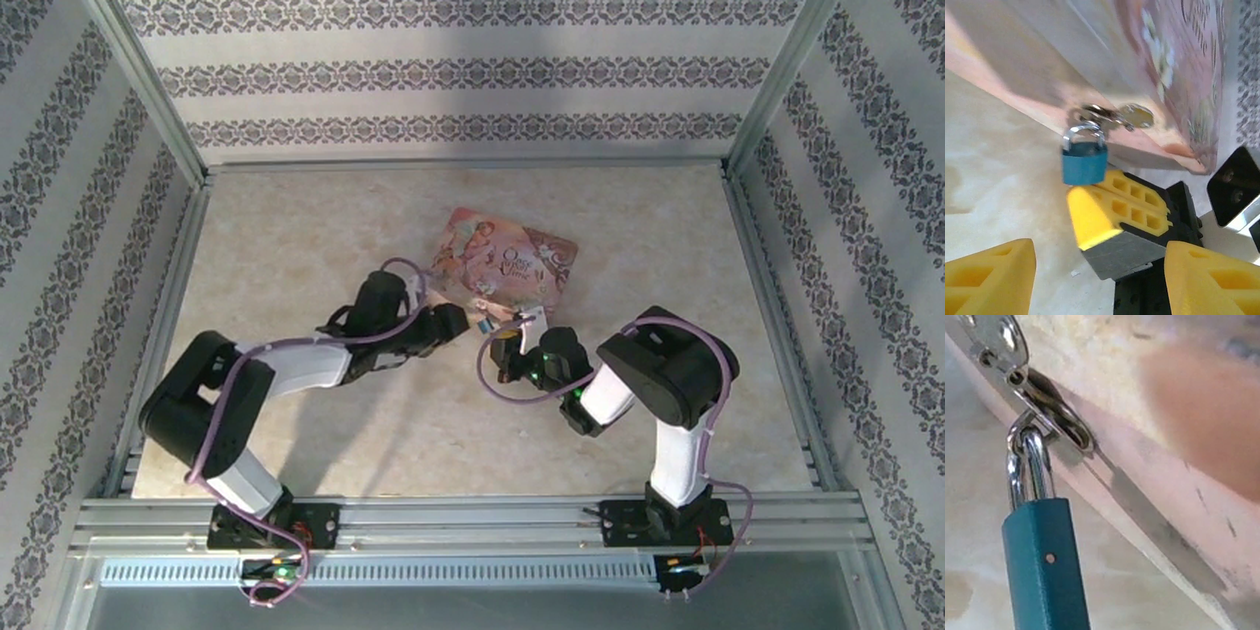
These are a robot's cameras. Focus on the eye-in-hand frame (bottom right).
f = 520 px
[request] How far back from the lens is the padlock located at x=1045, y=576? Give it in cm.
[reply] 8.0 centimetres.
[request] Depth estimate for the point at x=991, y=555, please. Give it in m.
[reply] Somewhere near 0.154 metres.
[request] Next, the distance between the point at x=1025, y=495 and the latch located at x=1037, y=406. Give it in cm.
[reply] That's roughly 1.6 centimetres.
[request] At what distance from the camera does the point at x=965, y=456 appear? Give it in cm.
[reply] Roughly 19.2 centimetres.
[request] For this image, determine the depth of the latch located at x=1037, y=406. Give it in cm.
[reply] 9.0 centimetres or so.
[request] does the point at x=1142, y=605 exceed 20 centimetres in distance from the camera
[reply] no
